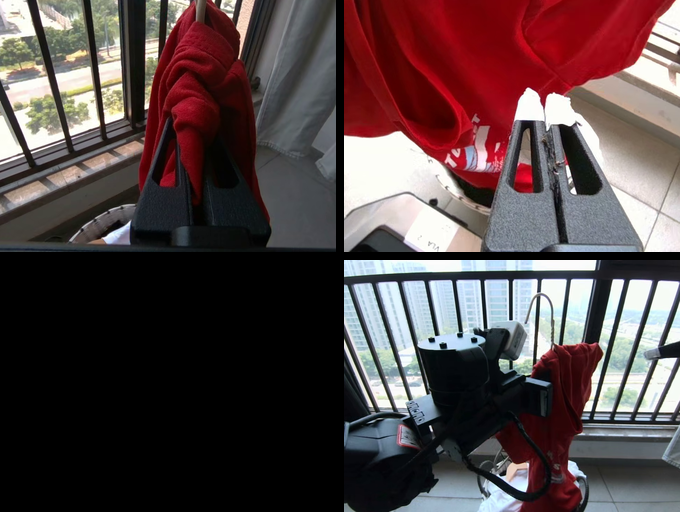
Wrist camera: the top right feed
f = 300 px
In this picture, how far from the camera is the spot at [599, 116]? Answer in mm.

1105 mm

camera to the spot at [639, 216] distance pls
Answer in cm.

95 cm

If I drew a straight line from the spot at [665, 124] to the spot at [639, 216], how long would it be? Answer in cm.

31 cm

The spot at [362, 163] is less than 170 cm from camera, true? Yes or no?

yes

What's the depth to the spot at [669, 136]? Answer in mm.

1019 mm

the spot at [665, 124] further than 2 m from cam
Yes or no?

no

